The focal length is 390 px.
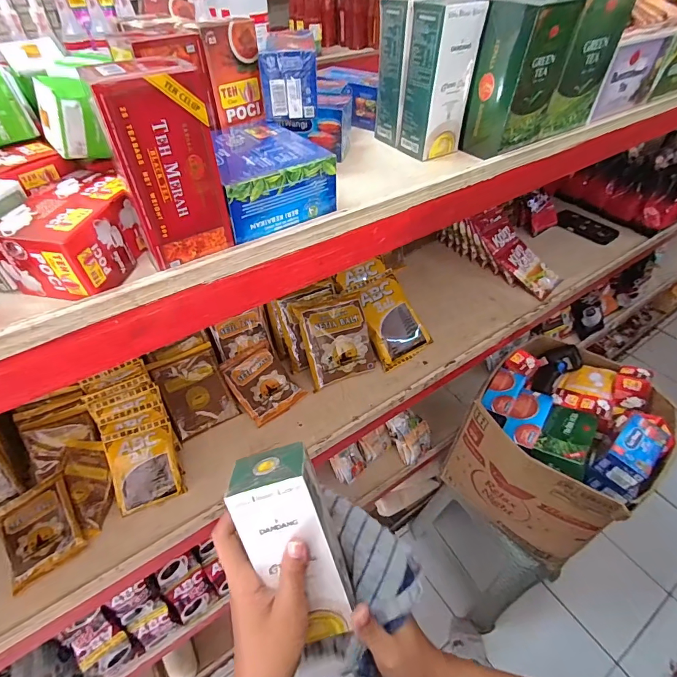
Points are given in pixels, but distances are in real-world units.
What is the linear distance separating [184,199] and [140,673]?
1.357 m

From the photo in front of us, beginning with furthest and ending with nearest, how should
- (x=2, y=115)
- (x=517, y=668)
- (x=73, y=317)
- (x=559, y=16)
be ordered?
(x=517, y=668) > (x=559, y=16) > (x=2, y=115) > (x=73, y=317)

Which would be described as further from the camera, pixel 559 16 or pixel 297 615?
pixel 559 16

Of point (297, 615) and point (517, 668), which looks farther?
point (517, 668)

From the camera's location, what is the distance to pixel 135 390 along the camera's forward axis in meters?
0.616

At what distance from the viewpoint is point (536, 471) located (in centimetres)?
73.9

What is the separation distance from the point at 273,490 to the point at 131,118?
264 millimetres

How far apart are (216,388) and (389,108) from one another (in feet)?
1.688

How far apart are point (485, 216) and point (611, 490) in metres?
0.636

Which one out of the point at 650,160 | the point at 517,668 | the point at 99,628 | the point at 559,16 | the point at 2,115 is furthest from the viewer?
the point at 517,668

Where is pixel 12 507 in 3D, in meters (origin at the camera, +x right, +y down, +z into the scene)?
(-0.471, 0.244, 0.553)

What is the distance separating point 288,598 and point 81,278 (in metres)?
0.277

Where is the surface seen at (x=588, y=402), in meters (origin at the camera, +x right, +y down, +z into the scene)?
(0.515, 0.131, 0.829)

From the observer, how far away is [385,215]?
1.343 feet

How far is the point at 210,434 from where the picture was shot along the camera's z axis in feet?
2.170

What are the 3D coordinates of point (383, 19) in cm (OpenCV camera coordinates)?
(5.2, -37.2, 44.8)

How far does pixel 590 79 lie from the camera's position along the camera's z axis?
49.3 cm

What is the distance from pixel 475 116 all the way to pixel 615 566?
1567 mm

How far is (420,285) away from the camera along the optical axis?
3.081 ft

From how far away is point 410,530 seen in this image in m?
1.405

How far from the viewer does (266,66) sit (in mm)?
371

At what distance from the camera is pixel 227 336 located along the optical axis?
2.366ft

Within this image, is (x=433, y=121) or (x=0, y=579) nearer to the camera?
(x=433, y=121)
